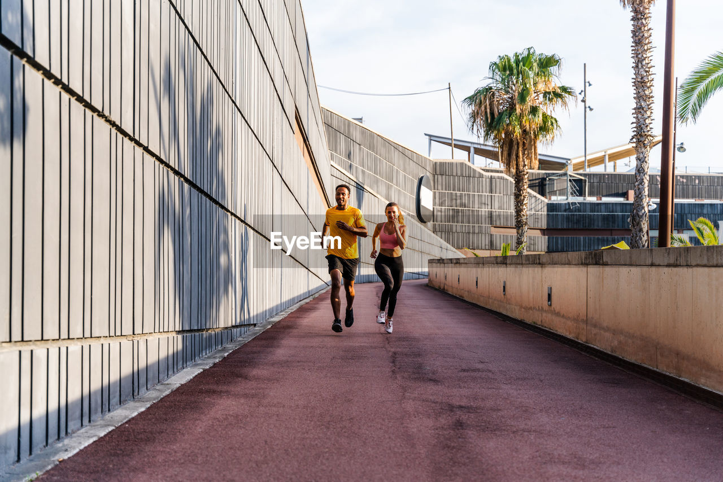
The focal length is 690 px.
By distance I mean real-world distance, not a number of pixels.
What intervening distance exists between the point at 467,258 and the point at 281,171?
6.98 meters

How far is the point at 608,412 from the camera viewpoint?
4.67m

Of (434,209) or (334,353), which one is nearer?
(334,353)

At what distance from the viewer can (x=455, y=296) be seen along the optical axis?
68.3 feet

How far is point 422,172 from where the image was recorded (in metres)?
55.4

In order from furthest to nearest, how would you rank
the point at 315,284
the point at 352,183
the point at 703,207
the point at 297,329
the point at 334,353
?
the point at 703,207 > the point at 352,183 > the point at 315,284 > the point at 297,329 > the point at 334,353

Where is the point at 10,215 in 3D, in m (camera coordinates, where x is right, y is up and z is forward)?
(-1.62, 0.12, 3.18)

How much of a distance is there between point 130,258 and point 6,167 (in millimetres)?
1753

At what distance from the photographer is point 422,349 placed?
25.7 feet

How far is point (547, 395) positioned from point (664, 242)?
28.1 feet

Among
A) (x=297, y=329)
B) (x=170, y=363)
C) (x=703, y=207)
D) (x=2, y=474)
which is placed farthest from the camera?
(x=703, y=207)

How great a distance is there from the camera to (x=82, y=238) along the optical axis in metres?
3.99

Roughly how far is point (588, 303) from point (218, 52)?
17.2 ft

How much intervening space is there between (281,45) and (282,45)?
374mm

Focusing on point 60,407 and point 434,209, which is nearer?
point 60,407

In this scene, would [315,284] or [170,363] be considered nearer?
[170,363]

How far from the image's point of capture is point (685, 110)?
15008 millimetres

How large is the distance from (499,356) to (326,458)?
416 centimetres

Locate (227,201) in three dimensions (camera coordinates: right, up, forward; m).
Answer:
(-1.63, 0.48, 8.36)

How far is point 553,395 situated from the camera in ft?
17.0

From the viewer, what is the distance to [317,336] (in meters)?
8.98

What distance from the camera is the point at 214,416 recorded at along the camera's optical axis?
438 cm

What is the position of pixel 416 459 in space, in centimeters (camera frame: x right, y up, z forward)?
(28, -111, 349)
